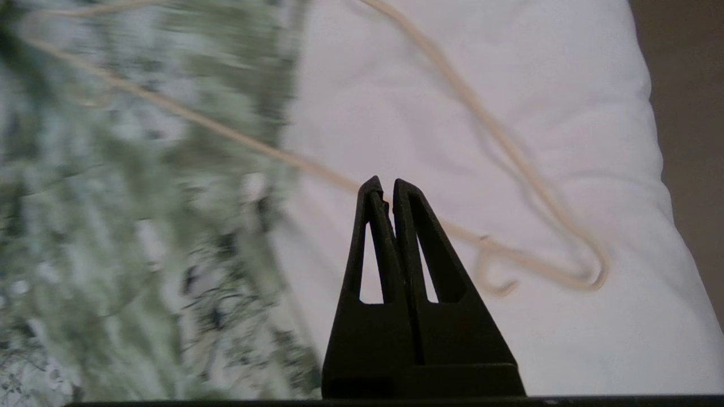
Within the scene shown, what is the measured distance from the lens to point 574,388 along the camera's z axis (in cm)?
22.5

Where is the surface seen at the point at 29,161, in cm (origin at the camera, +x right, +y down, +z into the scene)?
(-28.1, -3.6, 30.4)

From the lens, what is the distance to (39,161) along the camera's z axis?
30.2 centimetres

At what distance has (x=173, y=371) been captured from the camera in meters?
0.307

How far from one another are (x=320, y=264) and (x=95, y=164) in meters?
0.198

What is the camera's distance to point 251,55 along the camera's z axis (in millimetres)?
230

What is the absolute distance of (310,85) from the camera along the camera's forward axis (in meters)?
0.227

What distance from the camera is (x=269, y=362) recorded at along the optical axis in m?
0.278

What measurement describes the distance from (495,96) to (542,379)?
0.175 m

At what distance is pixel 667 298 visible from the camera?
0.707ft

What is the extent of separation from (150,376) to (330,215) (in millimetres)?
233

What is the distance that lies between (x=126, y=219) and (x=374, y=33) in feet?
0.789

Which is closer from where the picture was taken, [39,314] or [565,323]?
[565,323]

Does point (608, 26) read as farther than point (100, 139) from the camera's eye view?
No

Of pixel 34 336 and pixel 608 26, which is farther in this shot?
pixel 34 336

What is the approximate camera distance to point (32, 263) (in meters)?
0.326

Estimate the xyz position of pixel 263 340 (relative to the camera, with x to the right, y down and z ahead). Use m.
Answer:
(-0.075, 0.103, 0.275)

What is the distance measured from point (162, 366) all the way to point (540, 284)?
308 mm

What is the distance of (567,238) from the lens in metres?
0.208

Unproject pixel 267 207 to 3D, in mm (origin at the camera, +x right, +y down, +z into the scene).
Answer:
(-62, 2, 239)

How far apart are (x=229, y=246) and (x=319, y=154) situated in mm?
98
